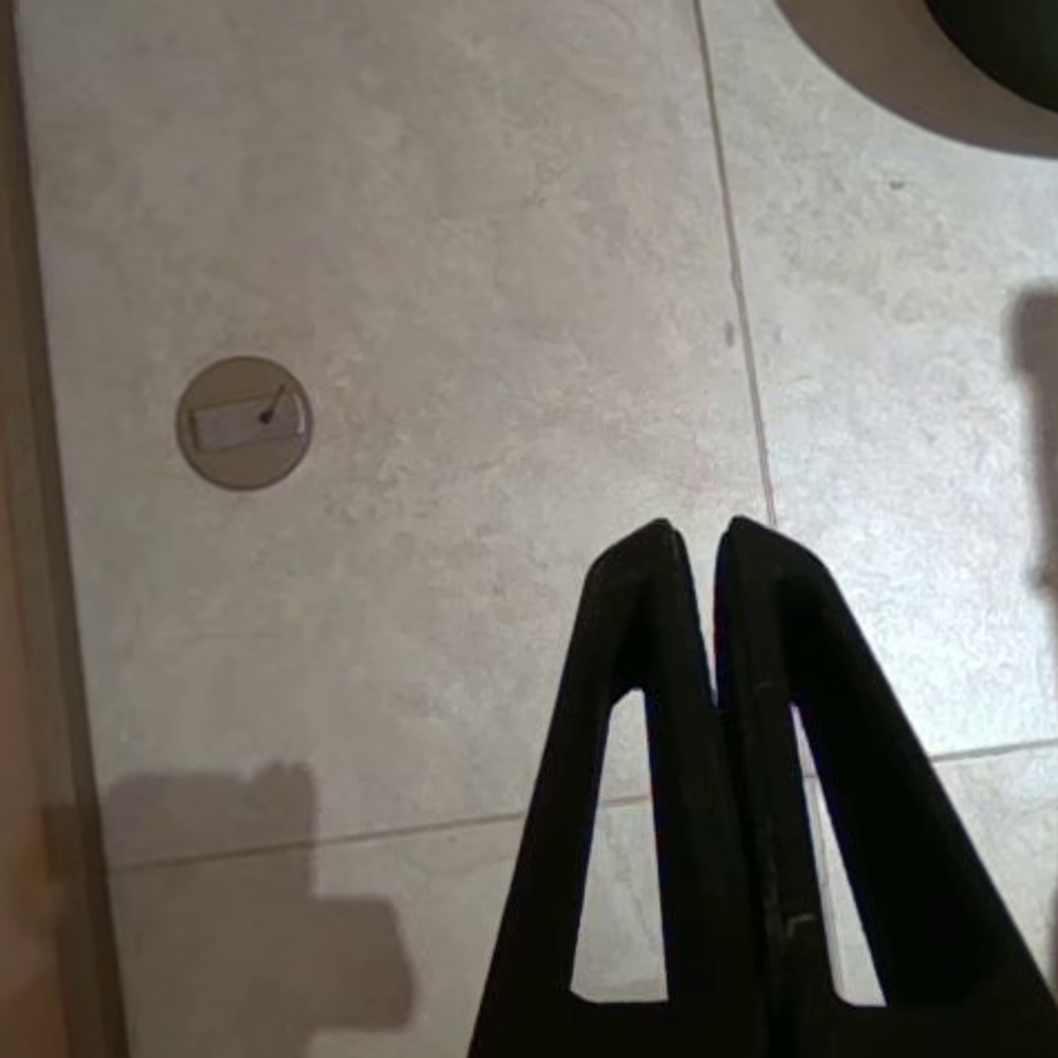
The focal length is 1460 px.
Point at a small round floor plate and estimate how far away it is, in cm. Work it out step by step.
Position in the image: (241, 410)
Opposite edges: (176, 424), (312, 424)
Span in pixels = 312 - 176 = 136 px
Physical span ≈ 5.8 cm
Distance = focal length · physical span / span in pixels = 1460 · 5.8 / 136 = 62.3 cm
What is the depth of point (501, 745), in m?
0.624
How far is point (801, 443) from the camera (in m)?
0.634
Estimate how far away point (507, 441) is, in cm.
63.3
